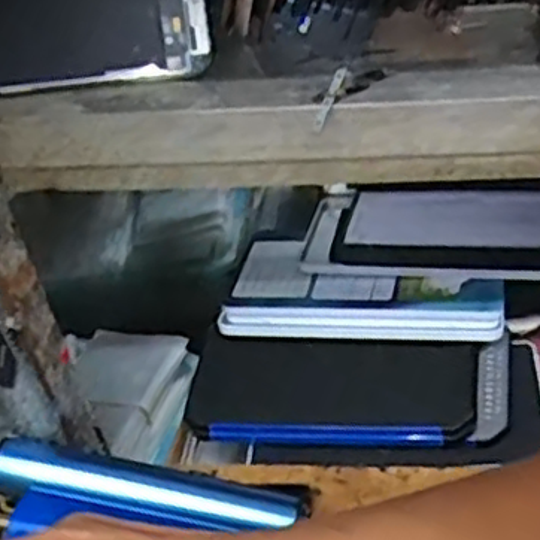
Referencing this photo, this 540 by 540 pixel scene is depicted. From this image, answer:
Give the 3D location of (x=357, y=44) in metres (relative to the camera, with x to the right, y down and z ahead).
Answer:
(0.038, -0.098, 0.371)

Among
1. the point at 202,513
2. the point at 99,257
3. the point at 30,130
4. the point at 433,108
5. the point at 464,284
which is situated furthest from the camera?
the point at 99,257

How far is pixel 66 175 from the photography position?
1.251 feet

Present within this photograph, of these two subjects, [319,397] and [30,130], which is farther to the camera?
[319,397]

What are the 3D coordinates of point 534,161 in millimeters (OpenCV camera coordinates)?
(107, -44, 341)

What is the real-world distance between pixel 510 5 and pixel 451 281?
0.205m

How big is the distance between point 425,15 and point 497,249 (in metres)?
0.206

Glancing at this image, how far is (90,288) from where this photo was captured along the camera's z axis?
77.1 cm

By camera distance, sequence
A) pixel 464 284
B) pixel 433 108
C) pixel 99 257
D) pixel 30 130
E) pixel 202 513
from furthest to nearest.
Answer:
pixel 99 257 > pixel 464 284 > pixel 202 513 > pixel 30 130 > pixel 433 108

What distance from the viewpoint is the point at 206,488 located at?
0.438m

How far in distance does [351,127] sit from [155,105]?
0.080m

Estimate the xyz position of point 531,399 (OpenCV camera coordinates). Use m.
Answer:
(0.155, 0.076, 0.504)

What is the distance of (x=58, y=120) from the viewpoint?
364mm

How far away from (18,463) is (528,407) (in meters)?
0.280

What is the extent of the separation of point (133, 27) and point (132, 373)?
0.331m

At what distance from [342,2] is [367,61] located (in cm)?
3.9

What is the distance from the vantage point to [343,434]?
502 mm

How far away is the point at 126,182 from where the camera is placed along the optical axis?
38.0 centimetres

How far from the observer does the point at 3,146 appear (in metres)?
0.373

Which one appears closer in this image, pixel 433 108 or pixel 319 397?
pixel 433 108

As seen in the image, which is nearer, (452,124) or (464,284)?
(452,124)

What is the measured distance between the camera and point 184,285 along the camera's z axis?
797mm

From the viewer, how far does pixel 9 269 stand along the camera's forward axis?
1.279 feet
